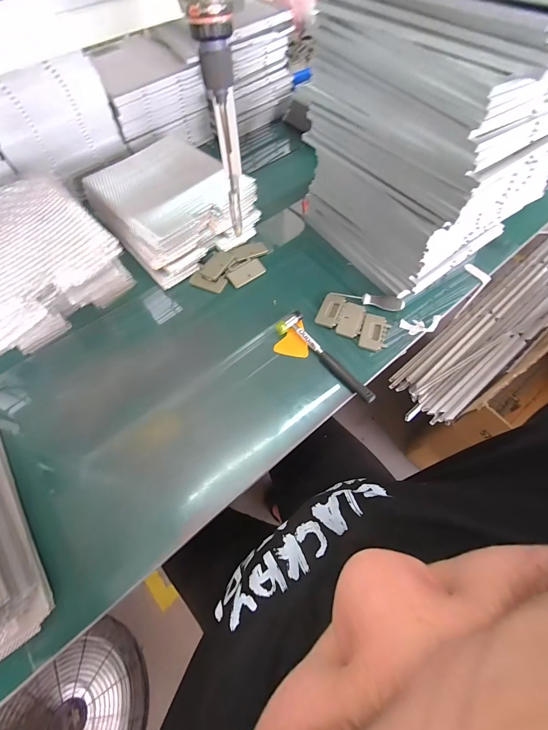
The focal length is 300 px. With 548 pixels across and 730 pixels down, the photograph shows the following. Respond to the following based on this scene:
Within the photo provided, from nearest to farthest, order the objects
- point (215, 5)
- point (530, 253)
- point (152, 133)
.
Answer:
point (215, 5)
point (152, 133)
point (530, 253)

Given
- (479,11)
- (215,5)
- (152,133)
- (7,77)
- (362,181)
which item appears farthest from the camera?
(152,133)

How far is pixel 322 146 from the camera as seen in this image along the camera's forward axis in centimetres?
58.8

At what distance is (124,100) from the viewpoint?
2.528ft

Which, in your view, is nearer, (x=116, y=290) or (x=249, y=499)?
(x=116, y=290)

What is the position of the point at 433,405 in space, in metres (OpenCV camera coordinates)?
(0.388, 0.100, 0.739)

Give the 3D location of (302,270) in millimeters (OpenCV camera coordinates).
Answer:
(85, -282, 905)

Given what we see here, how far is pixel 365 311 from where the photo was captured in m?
0.67

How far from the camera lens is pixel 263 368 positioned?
0.78 meters

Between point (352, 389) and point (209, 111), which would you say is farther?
point (209, 111)

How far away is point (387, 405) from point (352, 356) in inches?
17.33

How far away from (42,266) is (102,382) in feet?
0.84

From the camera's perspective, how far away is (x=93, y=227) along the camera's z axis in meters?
0.54

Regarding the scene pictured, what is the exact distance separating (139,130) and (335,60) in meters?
0.62

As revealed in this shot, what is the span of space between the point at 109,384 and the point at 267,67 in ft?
3.38

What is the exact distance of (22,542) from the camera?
0.46 meters

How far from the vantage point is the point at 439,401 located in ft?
2.44

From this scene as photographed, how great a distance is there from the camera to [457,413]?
70.4 centimetres

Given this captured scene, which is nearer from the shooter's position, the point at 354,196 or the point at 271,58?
the point at 354,196

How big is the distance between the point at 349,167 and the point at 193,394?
58.8cm

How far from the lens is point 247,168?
107.3 cm

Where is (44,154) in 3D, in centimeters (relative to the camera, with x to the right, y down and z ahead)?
(-56.1, -51.4, 74.1)

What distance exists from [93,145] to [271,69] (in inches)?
22.98
